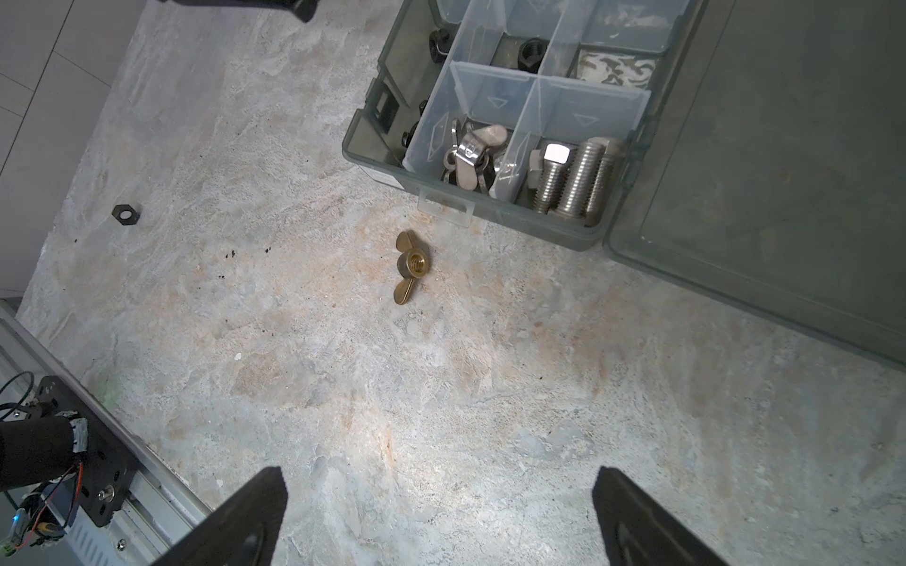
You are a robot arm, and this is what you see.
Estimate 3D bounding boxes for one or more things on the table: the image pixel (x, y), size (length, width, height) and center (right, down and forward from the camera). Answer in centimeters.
- brass wing nut: [413, 263]; [5.6, 2.8, 2.3]; [-3.6, -1.3, 26.0] cm

